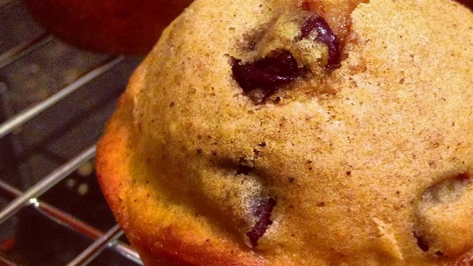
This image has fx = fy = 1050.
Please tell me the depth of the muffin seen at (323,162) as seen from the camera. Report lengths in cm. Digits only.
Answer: 15.5
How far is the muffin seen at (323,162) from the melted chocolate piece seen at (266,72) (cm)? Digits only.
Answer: 1.7
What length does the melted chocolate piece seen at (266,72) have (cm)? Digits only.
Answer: 1.0
